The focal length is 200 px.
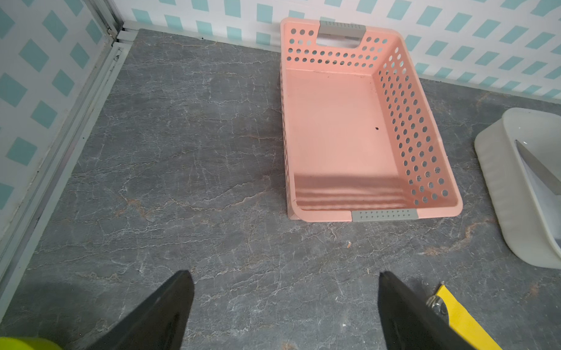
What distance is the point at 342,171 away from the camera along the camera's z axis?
326mm

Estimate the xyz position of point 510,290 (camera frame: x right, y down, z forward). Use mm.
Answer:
(340, 160, 300)

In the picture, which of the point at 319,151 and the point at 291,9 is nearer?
the point at 319,151

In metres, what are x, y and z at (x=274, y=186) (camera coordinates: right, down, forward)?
(-0.009, 0.015, 0.307)

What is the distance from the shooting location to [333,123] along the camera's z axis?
1.166ft

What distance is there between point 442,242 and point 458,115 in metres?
0.26

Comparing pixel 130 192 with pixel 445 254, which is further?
pixel 445 254

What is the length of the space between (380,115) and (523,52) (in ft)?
1.15

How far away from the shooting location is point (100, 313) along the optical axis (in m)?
0.23

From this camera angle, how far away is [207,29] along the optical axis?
16.24 inches

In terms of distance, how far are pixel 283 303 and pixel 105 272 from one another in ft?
0.70

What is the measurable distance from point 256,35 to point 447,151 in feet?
1.42

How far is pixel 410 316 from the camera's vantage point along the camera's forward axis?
0.07 meters

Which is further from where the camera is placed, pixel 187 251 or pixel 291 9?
pixel 291 9

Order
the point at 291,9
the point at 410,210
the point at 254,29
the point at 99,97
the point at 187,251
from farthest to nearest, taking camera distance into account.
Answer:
the point at 254,29 → the point at 291,9 → the point at 99,97 → the point at 187,251 → the point at 410,210

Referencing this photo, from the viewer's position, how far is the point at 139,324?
6.6 centimetres

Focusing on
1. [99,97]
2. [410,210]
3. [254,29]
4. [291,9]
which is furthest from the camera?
[254,29]

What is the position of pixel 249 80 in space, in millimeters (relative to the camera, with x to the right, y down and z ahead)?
(-56, -161, 367)

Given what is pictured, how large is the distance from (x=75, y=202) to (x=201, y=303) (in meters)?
0.20

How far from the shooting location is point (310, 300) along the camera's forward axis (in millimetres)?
263

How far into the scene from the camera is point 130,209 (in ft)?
0.90

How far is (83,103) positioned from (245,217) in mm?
336

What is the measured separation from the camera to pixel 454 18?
36.1cm
